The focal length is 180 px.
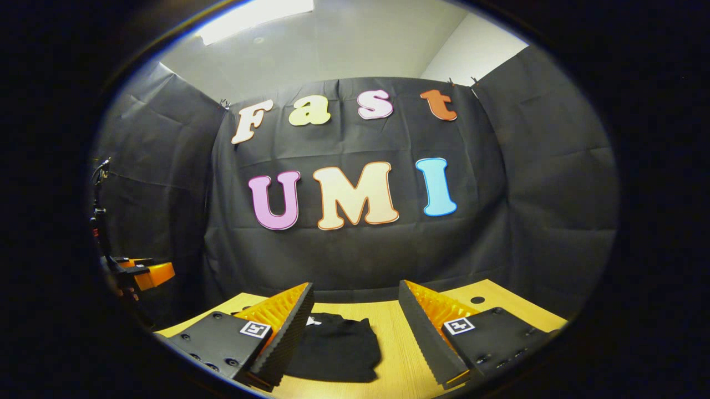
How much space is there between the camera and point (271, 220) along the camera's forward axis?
0.807 meters

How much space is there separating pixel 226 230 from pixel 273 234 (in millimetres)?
317

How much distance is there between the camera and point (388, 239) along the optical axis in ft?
2.499

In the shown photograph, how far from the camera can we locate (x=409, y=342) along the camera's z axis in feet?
1.144

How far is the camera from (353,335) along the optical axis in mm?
400

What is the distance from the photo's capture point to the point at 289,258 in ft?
2.606

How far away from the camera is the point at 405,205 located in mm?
760

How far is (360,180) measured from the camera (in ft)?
2.551

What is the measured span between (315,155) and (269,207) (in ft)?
1.156

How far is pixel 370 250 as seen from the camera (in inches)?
30.21

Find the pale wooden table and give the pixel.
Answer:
[396,354]

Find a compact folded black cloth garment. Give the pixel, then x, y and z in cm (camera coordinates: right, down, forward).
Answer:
[338,348], at (-3.1, 36.9, 33.7)

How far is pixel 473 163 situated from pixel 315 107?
0.904 m

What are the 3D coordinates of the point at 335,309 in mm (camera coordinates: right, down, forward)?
(-57, 388, 593)

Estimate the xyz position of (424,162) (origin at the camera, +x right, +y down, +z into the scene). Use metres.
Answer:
(0.334, -0.283, 0.762)

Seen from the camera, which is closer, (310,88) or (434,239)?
(434,239)

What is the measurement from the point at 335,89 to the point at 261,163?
65.1cm
